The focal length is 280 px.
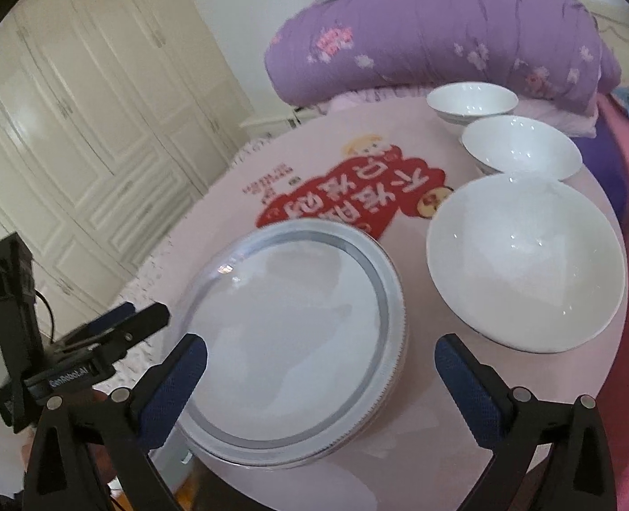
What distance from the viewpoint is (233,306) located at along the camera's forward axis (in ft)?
0.791

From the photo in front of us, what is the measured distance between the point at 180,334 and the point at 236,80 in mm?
2136

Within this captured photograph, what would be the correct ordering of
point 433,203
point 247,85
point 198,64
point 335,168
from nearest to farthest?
point 433,203
point 335,168
point 198,64
point 247,85

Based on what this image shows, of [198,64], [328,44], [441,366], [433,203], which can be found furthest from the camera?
[198,64]

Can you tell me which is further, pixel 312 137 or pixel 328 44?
pixel 328 44

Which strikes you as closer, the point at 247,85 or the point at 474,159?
the point at 474,159

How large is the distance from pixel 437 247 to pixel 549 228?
9.7 cm

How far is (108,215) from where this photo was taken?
4.532 ft

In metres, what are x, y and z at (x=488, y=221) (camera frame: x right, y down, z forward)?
(0.120, -0.024, 0.161)

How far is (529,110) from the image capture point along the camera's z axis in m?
0.437

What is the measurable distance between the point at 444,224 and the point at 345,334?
0.099m

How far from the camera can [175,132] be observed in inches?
61.71

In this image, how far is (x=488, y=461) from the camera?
0.347ft

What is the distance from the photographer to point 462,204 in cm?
15.8

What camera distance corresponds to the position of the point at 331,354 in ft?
0.590

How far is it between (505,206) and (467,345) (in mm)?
100

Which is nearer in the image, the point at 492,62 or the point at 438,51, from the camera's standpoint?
the point at 492,62

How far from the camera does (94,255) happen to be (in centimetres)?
136.4

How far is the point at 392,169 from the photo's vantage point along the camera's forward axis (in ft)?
1.036

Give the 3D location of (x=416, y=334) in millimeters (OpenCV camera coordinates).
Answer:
(73, 57, 183)

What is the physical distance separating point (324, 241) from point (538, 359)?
0.633 ft

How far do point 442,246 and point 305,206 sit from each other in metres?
0.211

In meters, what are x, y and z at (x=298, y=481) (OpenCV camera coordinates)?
(-0.012, 0.156, 0.142)
